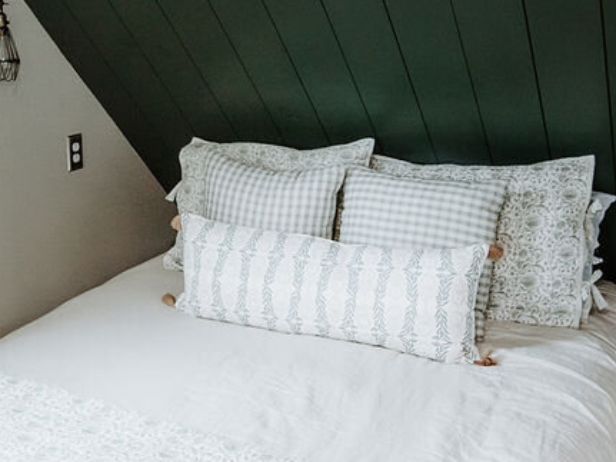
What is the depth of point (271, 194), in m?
2.607
